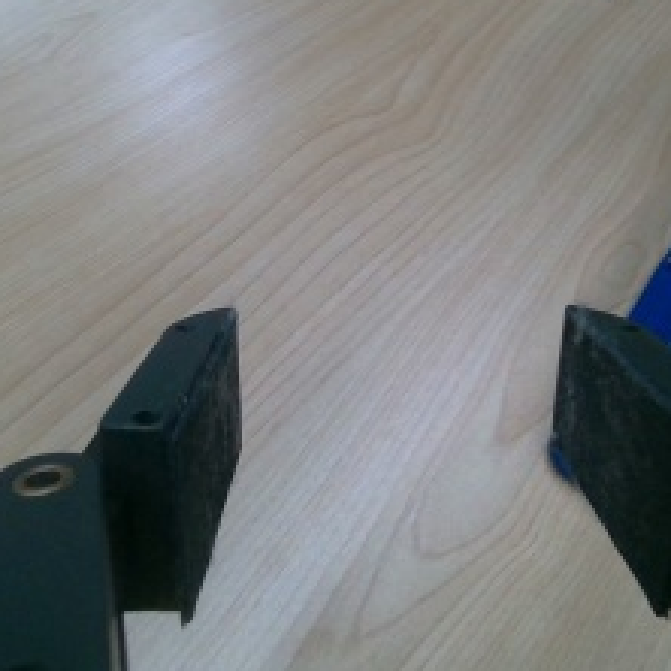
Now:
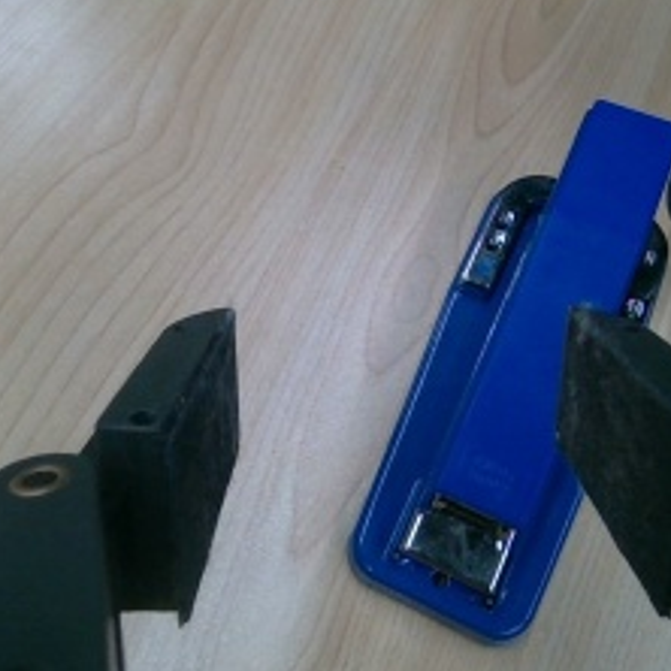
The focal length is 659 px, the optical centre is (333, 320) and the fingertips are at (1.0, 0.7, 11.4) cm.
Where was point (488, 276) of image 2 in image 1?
out of view
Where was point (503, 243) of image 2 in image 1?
out of view
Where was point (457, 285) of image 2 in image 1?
[667, 262]
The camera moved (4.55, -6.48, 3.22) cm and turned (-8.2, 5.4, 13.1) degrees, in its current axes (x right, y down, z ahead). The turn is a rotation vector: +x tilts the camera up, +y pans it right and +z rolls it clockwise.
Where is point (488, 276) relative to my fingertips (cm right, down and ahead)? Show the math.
Match in image 1: out of view, so can't triangulate
Depth by eye ≈ 19.2 cm
Right of the camera = (x - centre x) · depth / focal length = (488 - 333) · 19.2 / 659 = 4.5 cm
Down from the camera = (y - centre y) · depth / focal length = (276 - 320) · 19.2 / 659 = -1.3 cm
Offset = (right, down, depth) - fingertips = (4.5, -1.3, 19.2) - (1.0, 0.7, 11.4) = (3.5, -2.0, 7.8) cm
Between the fingers? no
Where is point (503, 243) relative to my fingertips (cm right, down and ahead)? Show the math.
Match in image 1: out of view, so can't triangulate
Depth by eye ≈ 19.5 cm
Right of the camera = (x - centre x) · depth / focal length = (503 - 333) · 19.5 / 659 = 5.0 cm
Down from the camera = (y - centre y) · depth / focal length = (243 - 320) · 19.5 / 659 = -2.3 cm
Offset = (right, down, depth) - fingertips = (5.0, -2.3, 19.5) - (1.0, 0.7, 11.4) = (4.0, -3.0, 8.1) cm
Between the fingers? no
